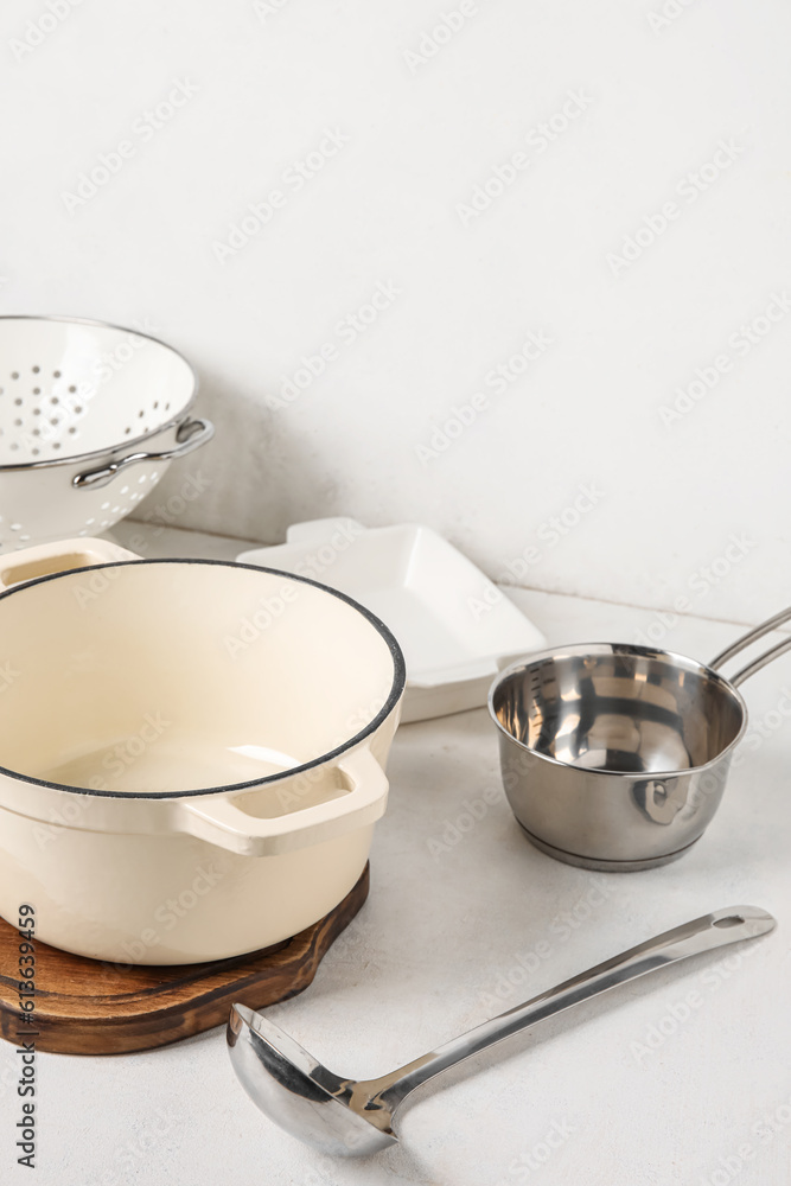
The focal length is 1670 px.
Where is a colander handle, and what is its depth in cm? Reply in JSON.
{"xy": [182, 448], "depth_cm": 98.4}
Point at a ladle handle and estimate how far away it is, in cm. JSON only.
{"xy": [581, 992], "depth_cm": 74.3}
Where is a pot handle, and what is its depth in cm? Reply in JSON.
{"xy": [292, 824], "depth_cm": 65.6}
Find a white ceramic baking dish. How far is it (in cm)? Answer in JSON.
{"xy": [415, 604], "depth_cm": 105.4}
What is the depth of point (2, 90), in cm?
108.5
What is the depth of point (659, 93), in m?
0.95
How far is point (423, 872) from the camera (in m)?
0.83
